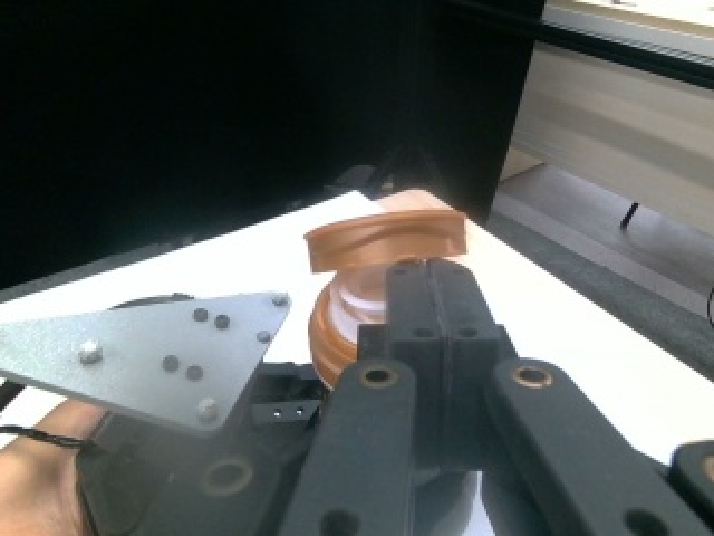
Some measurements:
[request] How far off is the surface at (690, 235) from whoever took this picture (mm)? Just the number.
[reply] 1670
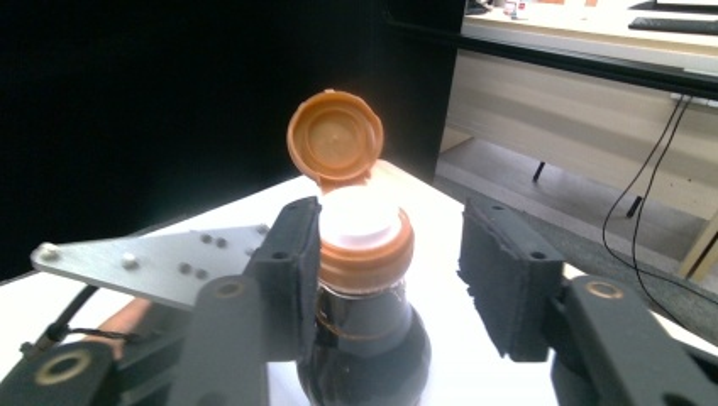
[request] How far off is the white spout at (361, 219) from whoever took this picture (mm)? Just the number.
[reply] 127
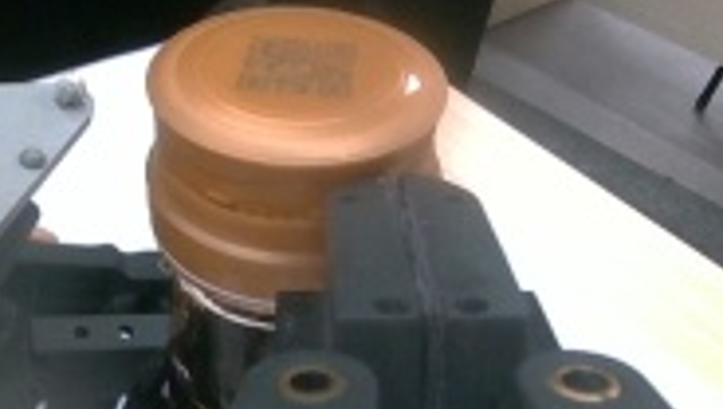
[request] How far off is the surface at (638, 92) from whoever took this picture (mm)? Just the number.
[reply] 1887
